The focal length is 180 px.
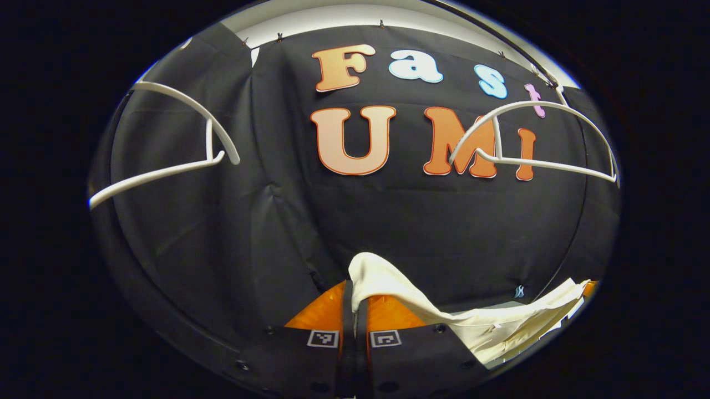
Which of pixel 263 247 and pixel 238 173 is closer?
pixel 238 173

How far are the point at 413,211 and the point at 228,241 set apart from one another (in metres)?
0.793

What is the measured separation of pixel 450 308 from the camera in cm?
98.2

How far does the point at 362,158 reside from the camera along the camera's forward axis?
27.40 inches

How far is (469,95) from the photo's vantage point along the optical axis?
54.2 cm

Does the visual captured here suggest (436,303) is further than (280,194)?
Yes

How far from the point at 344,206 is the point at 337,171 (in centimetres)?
18.9

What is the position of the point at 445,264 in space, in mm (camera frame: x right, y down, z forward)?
(504, 392, 839)

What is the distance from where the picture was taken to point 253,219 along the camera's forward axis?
2.217 ft

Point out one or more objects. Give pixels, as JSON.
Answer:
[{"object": "cream garment", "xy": [499, 321]}]

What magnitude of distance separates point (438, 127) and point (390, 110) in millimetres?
216

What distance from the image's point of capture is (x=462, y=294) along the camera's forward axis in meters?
0.914

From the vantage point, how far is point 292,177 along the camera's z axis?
2.599 ft

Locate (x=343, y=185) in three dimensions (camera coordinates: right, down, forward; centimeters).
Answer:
(-4.9, -8.2, 76.7)

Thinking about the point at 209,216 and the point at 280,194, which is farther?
the point at 280,194

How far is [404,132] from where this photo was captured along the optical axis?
2.127ft

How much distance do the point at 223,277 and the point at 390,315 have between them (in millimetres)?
701

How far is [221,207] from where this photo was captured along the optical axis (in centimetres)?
52.0
